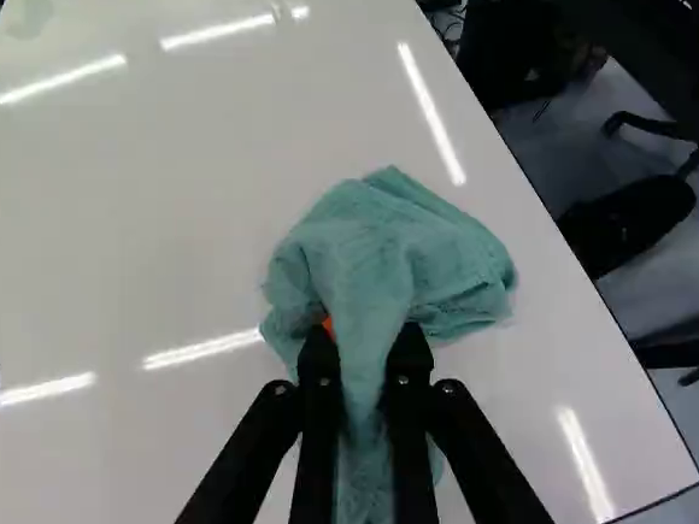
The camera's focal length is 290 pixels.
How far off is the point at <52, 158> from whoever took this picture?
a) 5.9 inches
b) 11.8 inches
b

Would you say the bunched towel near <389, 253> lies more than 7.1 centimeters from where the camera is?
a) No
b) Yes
b

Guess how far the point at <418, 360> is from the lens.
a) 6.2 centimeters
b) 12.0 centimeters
b

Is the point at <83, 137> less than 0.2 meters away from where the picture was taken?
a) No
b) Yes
a

